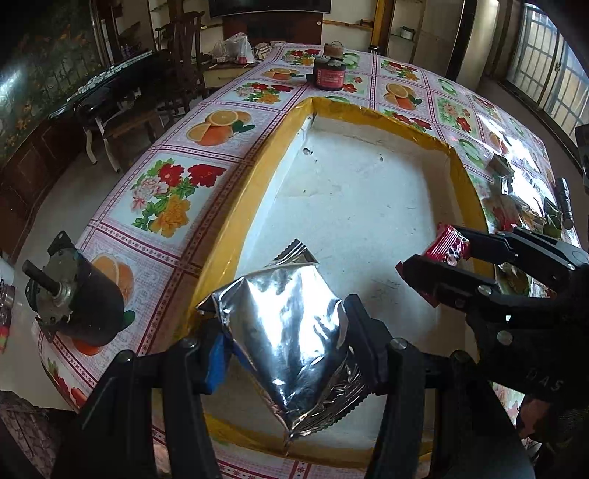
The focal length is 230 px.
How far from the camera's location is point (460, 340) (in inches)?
4.93

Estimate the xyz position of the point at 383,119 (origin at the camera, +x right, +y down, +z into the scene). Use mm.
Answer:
(104, -141, 216)

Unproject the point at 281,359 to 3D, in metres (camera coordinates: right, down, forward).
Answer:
(-0.004, 0.045, 0.079)

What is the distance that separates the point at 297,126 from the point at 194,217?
0.129 metres

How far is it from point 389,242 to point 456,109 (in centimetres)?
40.7

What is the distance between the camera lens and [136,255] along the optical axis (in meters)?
0.155

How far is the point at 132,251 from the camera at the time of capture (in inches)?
6.16

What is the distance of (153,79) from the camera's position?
1.075m

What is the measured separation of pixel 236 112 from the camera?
0.877 feet

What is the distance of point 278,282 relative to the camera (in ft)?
0.318

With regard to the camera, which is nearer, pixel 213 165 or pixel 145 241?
pixel 145 241

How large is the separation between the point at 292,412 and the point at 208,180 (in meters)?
0.197

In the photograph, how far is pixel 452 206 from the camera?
192 millimetres

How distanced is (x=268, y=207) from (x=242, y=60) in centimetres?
221.7

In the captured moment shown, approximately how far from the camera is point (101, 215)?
0.565ft

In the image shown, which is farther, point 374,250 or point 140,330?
point 374,250

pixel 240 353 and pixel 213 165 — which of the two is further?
pixel 213 165
